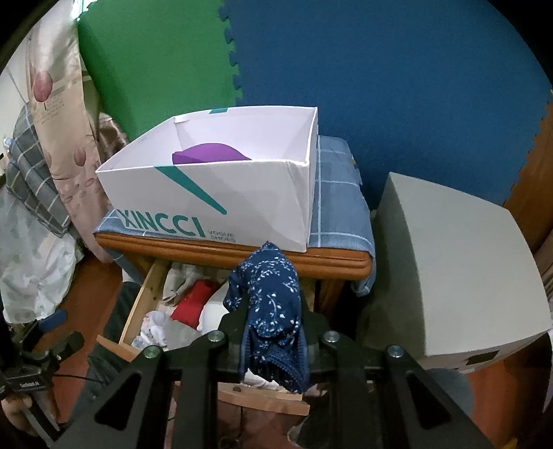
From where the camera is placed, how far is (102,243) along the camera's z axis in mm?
308

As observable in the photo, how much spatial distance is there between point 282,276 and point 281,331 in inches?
1.22

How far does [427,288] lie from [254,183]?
26.5 cm

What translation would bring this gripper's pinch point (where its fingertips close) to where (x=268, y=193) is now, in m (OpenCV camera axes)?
(-0.006, -0.077, 0.062)

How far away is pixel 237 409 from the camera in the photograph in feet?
1.023

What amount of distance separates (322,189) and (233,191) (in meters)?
0.184

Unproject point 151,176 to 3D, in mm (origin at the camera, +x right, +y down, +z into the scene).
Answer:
(-134, -67, 198)

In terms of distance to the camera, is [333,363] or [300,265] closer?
[333,363]

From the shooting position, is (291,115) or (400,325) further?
(291,115)

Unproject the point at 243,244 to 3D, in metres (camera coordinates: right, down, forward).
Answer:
(-0.036, 0.007, 0.255)

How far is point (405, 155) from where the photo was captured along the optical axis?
0.497m

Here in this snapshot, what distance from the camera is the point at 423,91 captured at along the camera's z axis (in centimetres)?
34.0

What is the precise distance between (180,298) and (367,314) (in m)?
0.436

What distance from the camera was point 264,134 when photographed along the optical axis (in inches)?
14.41

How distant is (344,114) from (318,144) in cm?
13.4

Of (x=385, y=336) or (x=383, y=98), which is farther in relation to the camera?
(x=383, y=98)

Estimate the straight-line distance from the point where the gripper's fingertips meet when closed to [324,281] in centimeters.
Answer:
23.1

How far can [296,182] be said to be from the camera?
0.584ft

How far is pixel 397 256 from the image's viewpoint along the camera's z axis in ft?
1.127

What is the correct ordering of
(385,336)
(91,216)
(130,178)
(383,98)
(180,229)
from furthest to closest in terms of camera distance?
1. (91,216)
2. (383,98)
3. (385,336)
4. (180,229)
5. (130,178)

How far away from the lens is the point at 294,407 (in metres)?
0.206

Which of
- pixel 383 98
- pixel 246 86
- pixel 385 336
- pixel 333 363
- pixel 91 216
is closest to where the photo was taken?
pixel 333 363

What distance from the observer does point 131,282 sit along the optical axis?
2.011ft

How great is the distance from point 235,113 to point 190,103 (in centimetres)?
34.9

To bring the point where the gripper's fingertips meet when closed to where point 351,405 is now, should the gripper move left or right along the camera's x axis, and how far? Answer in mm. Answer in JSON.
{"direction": "right", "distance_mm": 20}

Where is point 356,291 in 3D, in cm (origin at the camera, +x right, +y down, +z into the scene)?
(14.6, 9.5, 34.6)

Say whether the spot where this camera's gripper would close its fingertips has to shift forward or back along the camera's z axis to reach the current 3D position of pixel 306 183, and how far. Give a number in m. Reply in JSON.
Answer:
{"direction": "forward", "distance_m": 0.048}
